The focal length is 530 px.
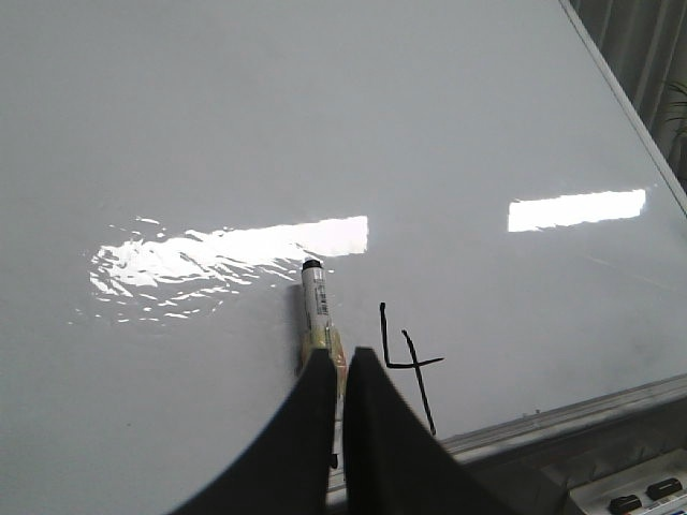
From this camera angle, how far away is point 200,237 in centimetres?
36.0

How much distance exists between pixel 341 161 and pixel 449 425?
0.714 feet

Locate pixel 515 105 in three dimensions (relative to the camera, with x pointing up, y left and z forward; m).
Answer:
(0.139, -0.183, 0.566)

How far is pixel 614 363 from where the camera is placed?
18.08 inches

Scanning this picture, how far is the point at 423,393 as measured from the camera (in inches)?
14.76

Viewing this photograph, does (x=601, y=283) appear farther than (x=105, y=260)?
Yes

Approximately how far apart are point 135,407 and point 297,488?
0.886ft

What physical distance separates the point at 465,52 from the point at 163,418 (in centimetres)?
46.7

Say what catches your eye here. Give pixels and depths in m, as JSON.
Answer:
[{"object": "marker", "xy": [313, 307], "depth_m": 0.350}]

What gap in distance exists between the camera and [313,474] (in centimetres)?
6.9

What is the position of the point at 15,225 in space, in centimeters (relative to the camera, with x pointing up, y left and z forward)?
(0.6, 19.5, 31.8)

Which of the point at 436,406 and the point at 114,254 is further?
the point at 436,406

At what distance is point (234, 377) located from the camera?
32.9cm

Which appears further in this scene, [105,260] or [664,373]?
[664,373]

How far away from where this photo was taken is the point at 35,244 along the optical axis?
0.318 meters

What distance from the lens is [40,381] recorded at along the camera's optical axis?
11.40 inches

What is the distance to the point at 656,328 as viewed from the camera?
19.71 inches

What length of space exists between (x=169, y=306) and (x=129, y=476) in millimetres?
97
